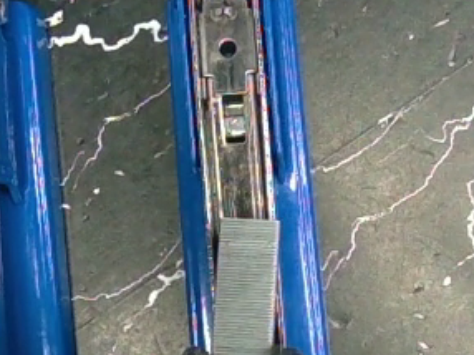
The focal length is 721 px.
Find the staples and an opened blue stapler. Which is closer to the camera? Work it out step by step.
Staples: pixel (245, 294), depth ≈ 14.8 cm
Opened blue stapler: pixel (300, 203), depth ≈ 17.5 cm
Compare the depths: 14.8 < 17.5
Closer to the camera: staples
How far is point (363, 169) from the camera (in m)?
0.19
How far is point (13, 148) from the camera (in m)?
0.18
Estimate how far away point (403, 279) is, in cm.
18.8
